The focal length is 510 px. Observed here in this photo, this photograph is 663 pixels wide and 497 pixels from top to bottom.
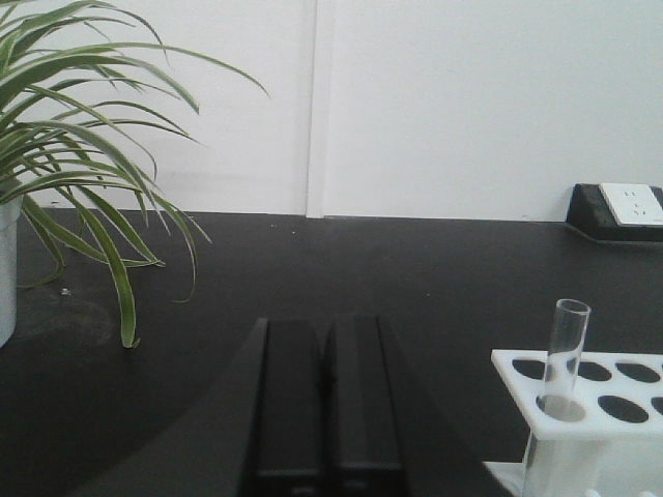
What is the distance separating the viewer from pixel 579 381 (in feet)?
0.926

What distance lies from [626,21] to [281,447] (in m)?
0.898

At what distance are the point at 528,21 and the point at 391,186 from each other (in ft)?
1.027

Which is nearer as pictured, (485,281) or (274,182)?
(485,281)

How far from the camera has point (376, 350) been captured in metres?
0.100

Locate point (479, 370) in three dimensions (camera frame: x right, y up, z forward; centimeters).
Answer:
(13.7, -12.5, 44.6)

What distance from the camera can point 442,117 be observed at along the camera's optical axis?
2.606 ft

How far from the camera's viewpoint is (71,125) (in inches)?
13.57

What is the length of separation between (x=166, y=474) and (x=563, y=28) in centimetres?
86.0

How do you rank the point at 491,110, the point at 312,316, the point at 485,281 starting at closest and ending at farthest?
the point at 312,316 → the point at 485,281 → the point at 491,110

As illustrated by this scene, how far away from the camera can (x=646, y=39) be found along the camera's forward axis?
0.783 meters

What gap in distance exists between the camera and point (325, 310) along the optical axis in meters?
0.526

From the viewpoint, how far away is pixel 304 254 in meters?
0.659

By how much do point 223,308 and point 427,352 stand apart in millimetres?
204

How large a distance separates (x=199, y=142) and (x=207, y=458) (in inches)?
28.70

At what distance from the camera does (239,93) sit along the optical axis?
2.450 ft

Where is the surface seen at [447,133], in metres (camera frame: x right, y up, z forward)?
(0.197, 0.147, 0.804)

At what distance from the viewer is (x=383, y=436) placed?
77mm

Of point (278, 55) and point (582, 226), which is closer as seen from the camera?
point (278, 55)

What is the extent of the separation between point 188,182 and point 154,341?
1.229ft

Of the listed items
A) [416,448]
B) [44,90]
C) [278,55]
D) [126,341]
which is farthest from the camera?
[278,55]

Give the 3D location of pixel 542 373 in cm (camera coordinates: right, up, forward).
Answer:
(12.5, -8.3, 29.2)

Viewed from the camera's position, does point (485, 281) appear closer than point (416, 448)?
No
